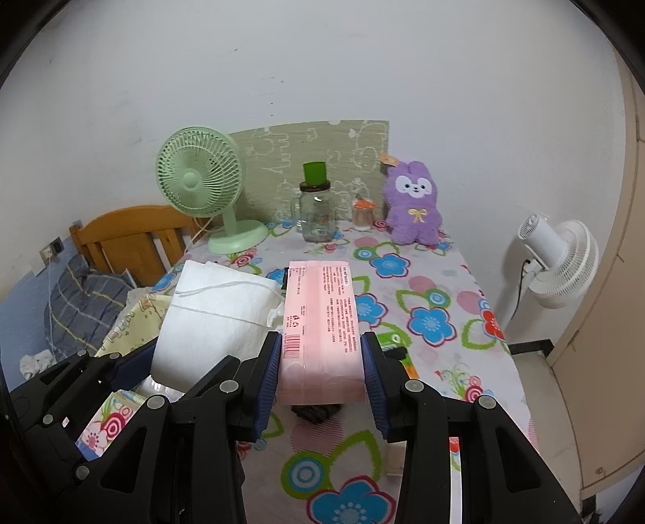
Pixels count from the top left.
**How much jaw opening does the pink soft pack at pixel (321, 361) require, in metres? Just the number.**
0.037

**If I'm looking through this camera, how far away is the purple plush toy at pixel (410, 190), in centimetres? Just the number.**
53.1

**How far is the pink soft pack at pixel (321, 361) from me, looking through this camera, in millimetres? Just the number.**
108

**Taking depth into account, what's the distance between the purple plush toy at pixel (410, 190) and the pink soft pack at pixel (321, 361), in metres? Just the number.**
0.530

